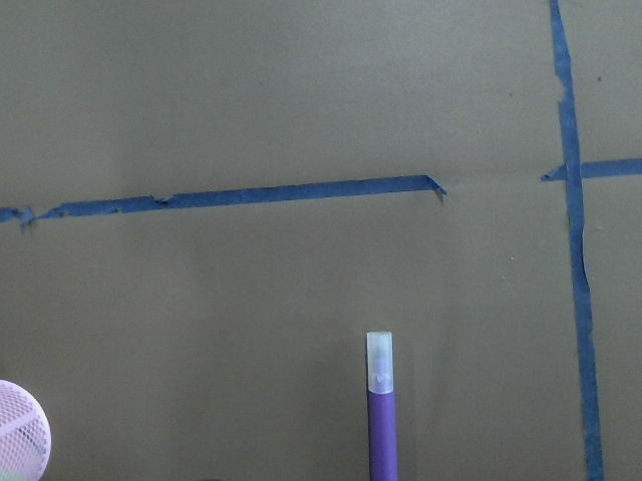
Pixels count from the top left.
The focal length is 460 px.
Operator: Camera distance of pixel (303,251)? Reply in plain English.
Robot: It's about 30.5 centimetres away.
Operator: Camera-to-pixel (539,463) range? Reply in plain English.
Robot: Around 28.8 centimetres.
Operator: Give me the depth of pixel (320,370). Reply in plain English.
Robot: It's roughly 30.2 centimetres from the lens.
Operator: what is distance of pixel (47,316) to the camera
Reply in plain English.
Robot: 31.8 centimetres, roughly.
Operator: Estimate depth: pixel (586,179). Reply in plain English.
Robot: Pixel (586,179) sits about 29.2 centimetres away.
Operator: For this image, determine the depth of pixel (567,391). Reply in plain English.
Robot: It's 28.9 centimetres away.
Operator: How far does pixel (407,315) lie from the point of view of this shot? Reply in plain English.
Robot: I'd say 29.8 centimetres.
